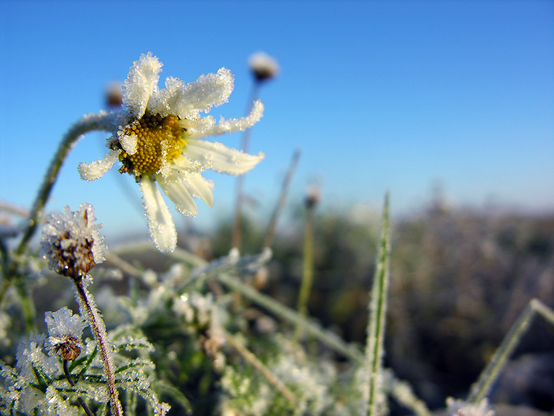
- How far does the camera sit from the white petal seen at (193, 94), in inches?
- about 3.7 inches
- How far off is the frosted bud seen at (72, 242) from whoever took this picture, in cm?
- about 7.4 centimeters
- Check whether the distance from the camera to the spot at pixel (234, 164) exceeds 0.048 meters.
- yes
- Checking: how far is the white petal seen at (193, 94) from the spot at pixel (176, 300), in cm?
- about 5.4 centimeters
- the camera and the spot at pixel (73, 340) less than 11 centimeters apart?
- yes
